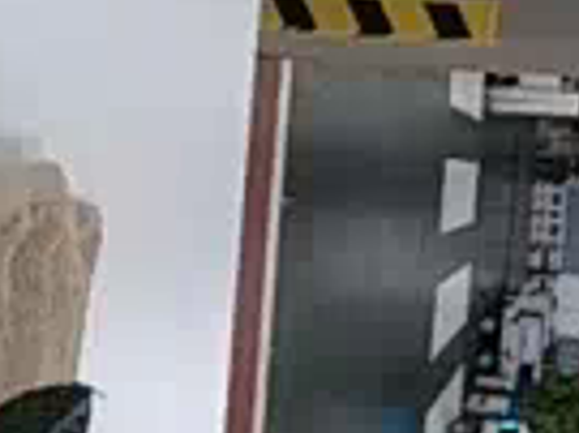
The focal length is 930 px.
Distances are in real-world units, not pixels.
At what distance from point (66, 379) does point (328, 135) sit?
3443mm

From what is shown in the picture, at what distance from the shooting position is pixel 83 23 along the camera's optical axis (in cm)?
45.4

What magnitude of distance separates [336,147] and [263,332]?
3.387 ft

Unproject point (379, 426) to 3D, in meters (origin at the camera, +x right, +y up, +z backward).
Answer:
(0.515, -1.147, -5.205)

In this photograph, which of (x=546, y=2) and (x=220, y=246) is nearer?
(x=220, y=246)

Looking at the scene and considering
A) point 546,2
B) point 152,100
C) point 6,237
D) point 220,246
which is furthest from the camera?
point 546,2

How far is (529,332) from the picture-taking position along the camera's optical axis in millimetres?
9540

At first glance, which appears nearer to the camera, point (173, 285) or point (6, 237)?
point (6, 237)

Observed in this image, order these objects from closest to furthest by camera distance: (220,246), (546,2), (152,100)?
1. (152,100)
2. (220,246)
3. (546,2)

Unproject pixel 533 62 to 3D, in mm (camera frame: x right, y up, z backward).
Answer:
(670, 423, -2457)

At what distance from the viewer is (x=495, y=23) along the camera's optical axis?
209.9 centimetres

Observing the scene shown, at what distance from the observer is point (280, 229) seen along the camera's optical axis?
3.374 metres

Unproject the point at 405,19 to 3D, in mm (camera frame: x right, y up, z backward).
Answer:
(278, 471, -2178)

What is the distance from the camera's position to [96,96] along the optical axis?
470 mm

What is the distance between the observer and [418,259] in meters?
5.939

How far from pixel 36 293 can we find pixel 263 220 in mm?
2727

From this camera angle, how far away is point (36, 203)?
0.398 m

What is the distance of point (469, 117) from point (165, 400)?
24.287 feet

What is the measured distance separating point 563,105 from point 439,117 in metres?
3.162

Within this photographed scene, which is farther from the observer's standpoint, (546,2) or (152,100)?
(546,2)

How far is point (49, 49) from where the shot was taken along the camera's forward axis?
1.412 ft

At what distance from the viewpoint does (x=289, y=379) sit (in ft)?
11.906

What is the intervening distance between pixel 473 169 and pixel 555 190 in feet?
18.477
